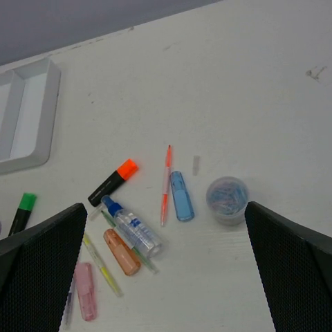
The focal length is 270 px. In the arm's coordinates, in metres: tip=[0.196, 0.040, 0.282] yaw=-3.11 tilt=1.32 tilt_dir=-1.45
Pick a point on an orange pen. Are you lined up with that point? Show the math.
Orange pen: at (166, 177)
Spot straight below the gripper: (227, 259)
Error right in the image ≈ -0.090 m
Error up in the image ≈ 0.136 m
Image right, in the arm's axes = (cos(yaw), sin(yaw)) = (cos(-3.11), sin(-3.11)) = (-1.000, -0.032)
Image up, in the arm's axes = (-sin(yaw), cos(yaw)) = (0.032, -1.000)
Move = error right × image right + error up × image up = -0.090 × (-1.000, -0.032) + 0.136 × (0.032, -1.000) = (0.094, -0.133) m
New position = tip + move = (0.196, 0.040) + (0.094, -0.133) = (0.290, -0.093) m
Distance to move = √(0.094² + (-0.133)²) = 0.163 m
Lined up (within 0.02 m)? 0.163 ≥ 0.02, so no
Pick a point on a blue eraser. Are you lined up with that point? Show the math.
Blue eraser: at (181, 197)
Spot straight below the gripper: (227, 259)
Error right in the image ≈ -0.062 m
Error up in the image ≈ 0.095 m
Image right, in the arm's axes = (cos(yaw), sin(yaw)) = (cos(-3.11), sin(-3.11)) = (-1.000, -0.032)
Image up, in the arm's axes = (-sin(yaw), cos(yaw)) = (0.032, -1.000)
Move = error right × image right + error up × image up = -0.062 × (-1.000, -0.032) + 0.095 × (0.032, -1.000) = (0.065, -0.093) m
New position = tip + move = (0.196, 0.040) + (0.065, -0.093) = (0.261, -0.053) m
Distance to move = √(0.065² + (-0.093)²) = 0.113 m
Lined up (within 0.02 m)? 0.113 ≥ 0.02, so no
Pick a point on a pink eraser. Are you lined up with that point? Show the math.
Pink eraser: at (85, 291)
Spot straight below the gripper: (227, 259)
Error right in the image ≈ -0.218 m
Error up in the image ≈ -0.043 m
Image right, in the arm's axes = (cos(yaw), sin(yaw)) = (cos(-3.11), sin(-3.11)) = (-1.000, -0.032)
Image up, in the arm's axes = (-sin(yaw), cos(yaw)) = (0.032, -1.000)
Move = error right × image right + error up × image up = -0.218 × (-1.000, -0.032) + (-0.043) × (0.032, -1.000) = (0.217, 0.050) m
New position = tip + move = (0.196, 0.040) + (0.217, 0.050) = (0.413, 0.090) m
Distance to move = √(0.217² + 0.050²) = 0.223 m
Lined up (within 0.02 m)? 0.223 ≥ 0.02, so no
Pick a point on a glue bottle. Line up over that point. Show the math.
Glue bottle: at (133, 227)
Spot straight below the gripper: (227, 259)
Error right in the image ≈ -0.138 m
Error up in the image ≈ 0.049 m
Image right, in the arm's axes = (cos(yaw), sin(yaw)) = (cos(-3.11), sin(-3.11)) = (-1.000, -0.032)
Image up, in the arm's axes = (-sin(yaw), cos(yaw)) = (0.032, -1.000)
Move = error right × image right + error up × image up = -0.138 × (-1.000, -0.032) + 0.049 × (0.032, -1.000) = (0.140, -0.045) m
New position = tip + move = (0.196, 0.040) + (0.140, -0.045) = (0.336, -0.005) m
Distance to move = √(0.140² + (-0.045)²) = 0.147 m
Already lined up (within 0.02 m)? 0.147 ≥ 0.02, so no
